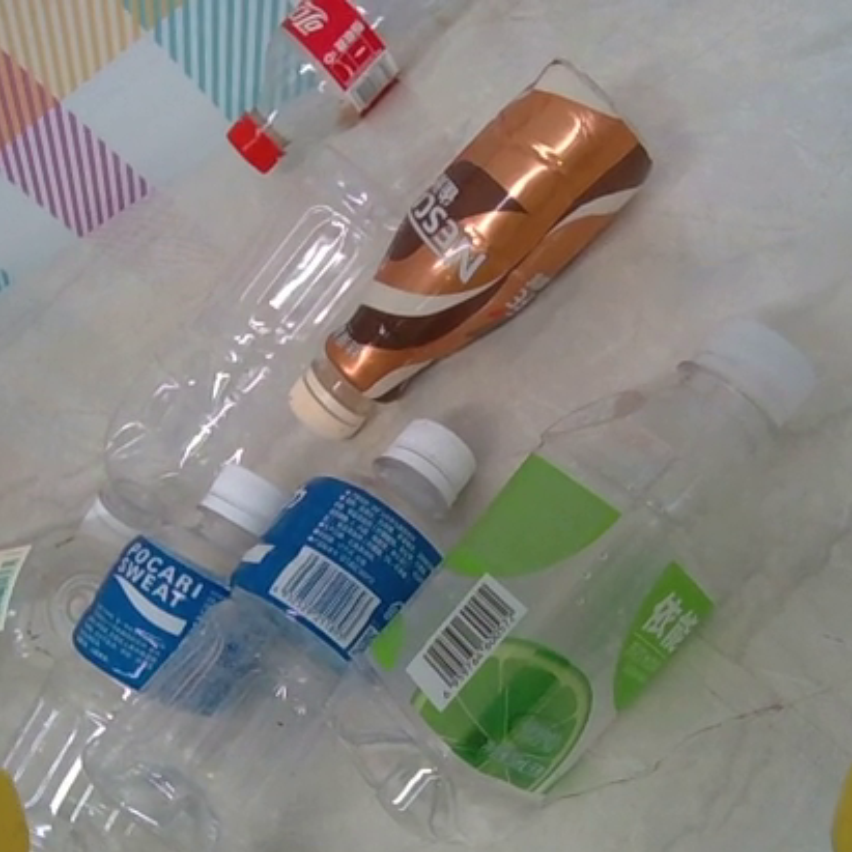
Prompt: The arm nudges the red-capped bottle at (307, 75) directly toward the green-labelled bottle at (558, 635). In which image direction does the red-capped bottle at (307, 75) move, right or left?
Response: Right.

Prompt: If the red-capped bottle at (307, 75) and the green-labelled bottle at (558, 635) were swept rightward together in the camera's view, which of the green-labelled bottle at (558, 635) or the red-capped bottle at (307, 75) would be at the back, liable to be bumped from behind?
Response: The red-capped bottle.

